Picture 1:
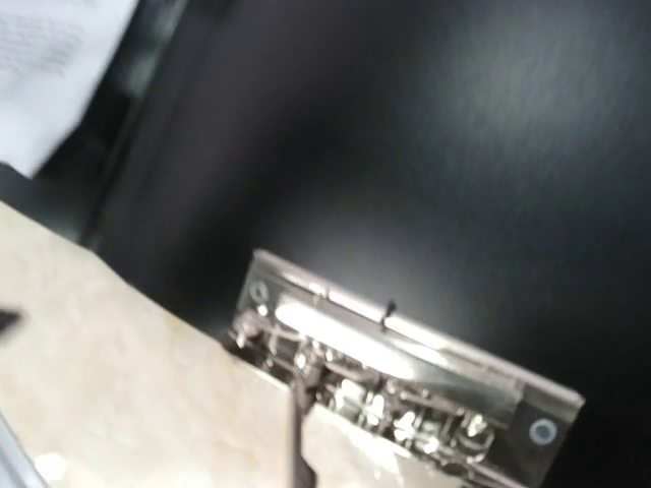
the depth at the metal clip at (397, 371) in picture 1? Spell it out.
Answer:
thirteen centimetres
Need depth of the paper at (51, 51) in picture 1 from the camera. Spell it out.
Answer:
twenty-two centimetres
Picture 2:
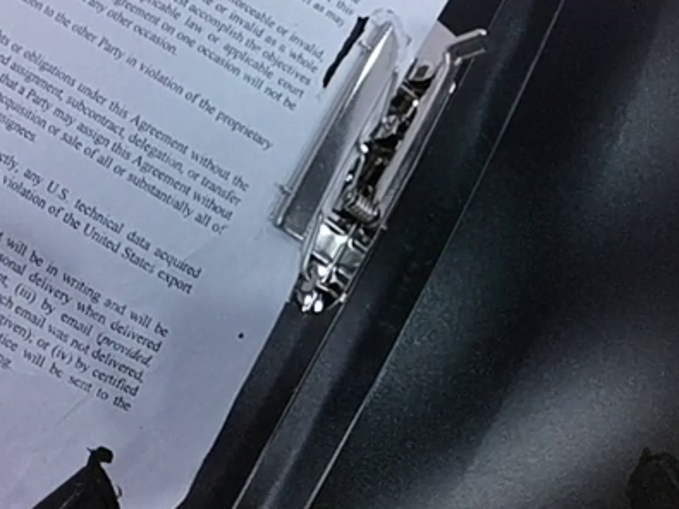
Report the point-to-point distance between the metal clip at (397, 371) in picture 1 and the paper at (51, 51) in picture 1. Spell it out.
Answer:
twenty-one centimetres
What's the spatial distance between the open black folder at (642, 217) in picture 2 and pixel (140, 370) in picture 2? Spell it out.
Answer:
eighteen centimetres
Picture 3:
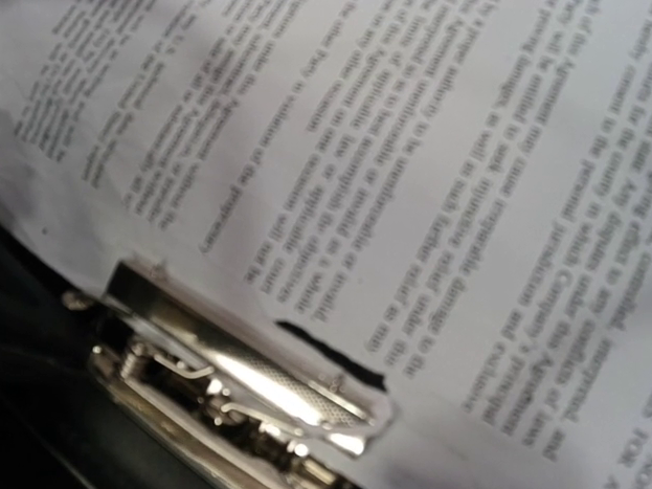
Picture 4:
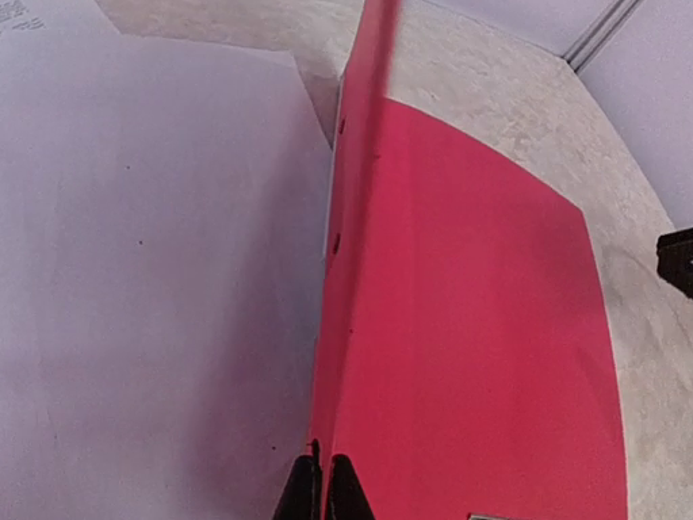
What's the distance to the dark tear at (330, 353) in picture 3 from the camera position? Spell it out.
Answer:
eleven centimetres
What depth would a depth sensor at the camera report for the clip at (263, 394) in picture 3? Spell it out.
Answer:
eleven centimetres
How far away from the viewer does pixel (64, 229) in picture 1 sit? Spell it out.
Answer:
twenty centimetres
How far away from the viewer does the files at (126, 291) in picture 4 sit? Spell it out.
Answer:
nineteen centimetres
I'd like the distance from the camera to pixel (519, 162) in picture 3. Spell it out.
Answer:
eleven centimetres
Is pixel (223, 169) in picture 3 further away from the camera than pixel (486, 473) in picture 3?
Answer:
yes
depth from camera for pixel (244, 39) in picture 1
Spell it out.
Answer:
eighteen centimetres
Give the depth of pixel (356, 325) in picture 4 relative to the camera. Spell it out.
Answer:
twenty-two centimetres
